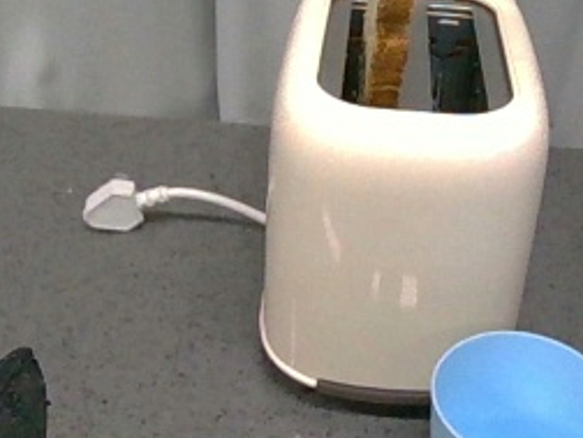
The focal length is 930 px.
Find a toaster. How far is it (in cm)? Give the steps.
Location: (403, 207)
Edge pixels: (270, 171), (539, 196)
Size in pixels = √((539 - 270)² + (196 - 171)²) = 270 px
Physical size ≈ 12.3 cm
Depth = focal length × physical size / size in pixels = 930 × 12.3 / 270 = 42.4 cm
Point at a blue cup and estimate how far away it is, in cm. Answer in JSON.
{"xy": [528, 415], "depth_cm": 42.7}
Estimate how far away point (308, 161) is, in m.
0.407
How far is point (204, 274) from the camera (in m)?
0.565
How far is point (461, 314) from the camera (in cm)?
43.8
